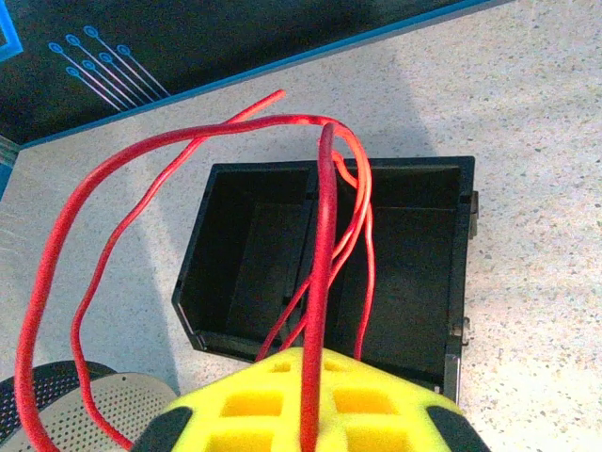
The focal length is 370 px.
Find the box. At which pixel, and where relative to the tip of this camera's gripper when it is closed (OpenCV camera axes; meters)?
[414, 169], offset (0.084, -0.081, 0.188)

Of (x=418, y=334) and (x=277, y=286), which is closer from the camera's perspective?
(x=418, y=334)

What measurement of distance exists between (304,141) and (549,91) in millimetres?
249

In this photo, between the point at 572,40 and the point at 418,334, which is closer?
the point at 418,334

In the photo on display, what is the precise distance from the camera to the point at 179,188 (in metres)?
0.50

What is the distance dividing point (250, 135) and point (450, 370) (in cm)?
36.1

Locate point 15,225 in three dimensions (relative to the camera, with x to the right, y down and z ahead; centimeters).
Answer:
(-50.4, -0.8, 64.0)

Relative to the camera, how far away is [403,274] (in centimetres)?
33.1

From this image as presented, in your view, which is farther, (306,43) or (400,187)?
(306,43)

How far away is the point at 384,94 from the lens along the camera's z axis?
16.25 inches

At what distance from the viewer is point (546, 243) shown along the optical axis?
0.29 meters

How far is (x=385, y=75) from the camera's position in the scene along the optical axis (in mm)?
421

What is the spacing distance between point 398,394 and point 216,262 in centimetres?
31.9

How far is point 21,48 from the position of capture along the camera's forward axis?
529 millimetres

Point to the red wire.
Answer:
[324, 236]

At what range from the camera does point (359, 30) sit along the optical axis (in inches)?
18.62

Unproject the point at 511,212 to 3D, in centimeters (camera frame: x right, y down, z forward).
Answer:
(18.0, -1.5, 31.5)

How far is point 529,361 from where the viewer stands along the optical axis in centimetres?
27.3

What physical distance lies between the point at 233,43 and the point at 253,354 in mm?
408
